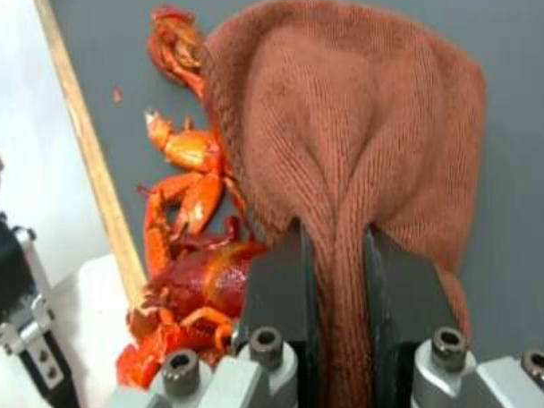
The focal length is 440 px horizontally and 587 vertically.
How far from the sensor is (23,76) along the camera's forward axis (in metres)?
0.869

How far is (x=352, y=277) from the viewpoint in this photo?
0.378 feet

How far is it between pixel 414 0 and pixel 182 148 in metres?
0.163

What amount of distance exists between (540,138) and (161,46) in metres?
0.212

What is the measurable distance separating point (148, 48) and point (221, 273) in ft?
0.529

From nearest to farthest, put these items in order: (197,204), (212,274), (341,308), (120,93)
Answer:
(341,308)
(212,274)
(197,204)
(120,93)

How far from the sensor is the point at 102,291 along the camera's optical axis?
1.053 ft

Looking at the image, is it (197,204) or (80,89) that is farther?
(80,89)

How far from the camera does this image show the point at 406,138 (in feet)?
0.465

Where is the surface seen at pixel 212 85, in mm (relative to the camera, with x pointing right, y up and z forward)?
(-21, 31, 158)

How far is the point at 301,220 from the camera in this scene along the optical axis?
0.127 metres

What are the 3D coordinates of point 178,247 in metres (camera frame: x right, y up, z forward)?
(-0.043, -0.015, 0.205)

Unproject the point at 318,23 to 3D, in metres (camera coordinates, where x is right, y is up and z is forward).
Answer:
(0.019, 0.054, 0.176)

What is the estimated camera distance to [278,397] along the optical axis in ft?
0.274

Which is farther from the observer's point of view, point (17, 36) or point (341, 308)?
point (17, 36)

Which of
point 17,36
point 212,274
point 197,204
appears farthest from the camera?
point 17,36

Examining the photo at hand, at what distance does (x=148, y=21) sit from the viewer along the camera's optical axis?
0.320 meters

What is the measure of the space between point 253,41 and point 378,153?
0.204 ft

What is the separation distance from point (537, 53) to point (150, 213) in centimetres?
21.5

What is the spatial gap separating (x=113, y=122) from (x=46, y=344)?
12.0cm

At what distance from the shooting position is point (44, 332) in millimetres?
286

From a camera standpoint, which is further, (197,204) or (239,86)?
(197,204)

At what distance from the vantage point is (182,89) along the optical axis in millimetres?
269
